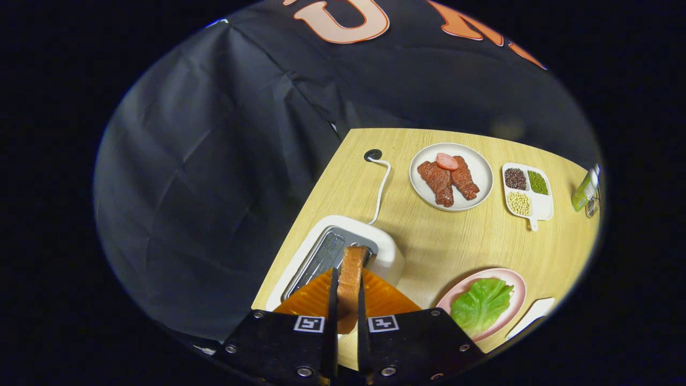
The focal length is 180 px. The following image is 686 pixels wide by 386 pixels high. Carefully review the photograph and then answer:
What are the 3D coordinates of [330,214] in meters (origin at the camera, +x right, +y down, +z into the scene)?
(-0.046, 0.042, 0.458)

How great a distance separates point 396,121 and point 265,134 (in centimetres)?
59.2

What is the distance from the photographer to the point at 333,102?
0.731 metres

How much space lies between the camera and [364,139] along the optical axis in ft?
1.900

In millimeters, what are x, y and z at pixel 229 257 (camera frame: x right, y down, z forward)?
(-539, 300, 628)

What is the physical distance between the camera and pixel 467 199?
31.5cm

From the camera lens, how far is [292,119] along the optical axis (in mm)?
706

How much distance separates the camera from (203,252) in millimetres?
520

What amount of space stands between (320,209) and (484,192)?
41.8 centimetres

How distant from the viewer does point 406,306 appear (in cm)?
8.0

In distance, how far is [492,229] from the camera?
262 millimetres

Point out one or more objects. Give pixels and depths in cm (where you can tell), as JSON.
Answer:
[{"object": "white cord", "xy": [381, 188]}, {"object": "pink plate", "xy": [512, 281]}, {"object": "bread slice", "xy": [351, 287], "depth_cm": 11.0}, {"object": "toaster", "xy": [338, 250], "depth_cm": 21.2}, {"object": "greens", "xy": [481, 304]}, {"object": "pale wood-grain counter", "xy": [429, 241], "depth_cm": 31.6}]

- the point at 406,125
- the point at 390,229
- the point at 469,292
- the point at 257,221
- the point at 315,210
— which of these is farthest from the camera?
the point at 257,221

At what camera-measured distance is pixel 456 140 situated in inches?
16.50

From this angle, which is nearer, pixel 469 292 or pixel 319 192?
pixel 469 292

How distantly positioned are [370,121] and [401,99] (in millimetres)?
257

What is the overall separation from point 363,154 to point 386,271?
0.443 metres

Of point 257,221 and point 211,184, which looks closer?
point 211,184
